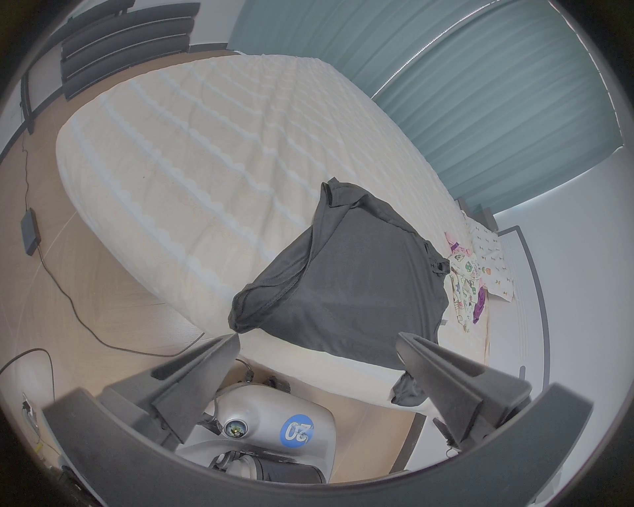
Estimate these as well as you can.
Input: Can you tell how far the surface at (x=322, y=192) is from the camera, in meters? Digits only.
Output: 0.322
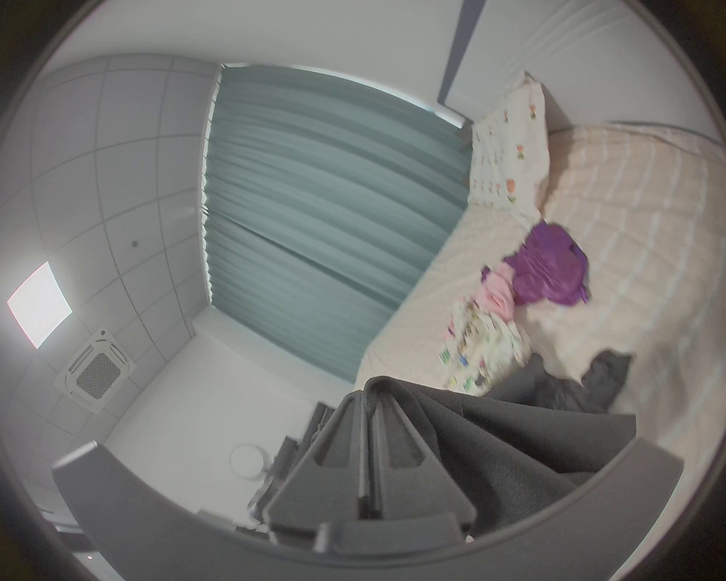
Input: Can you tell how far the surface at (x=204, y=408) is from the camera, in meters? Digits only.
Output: 2.080
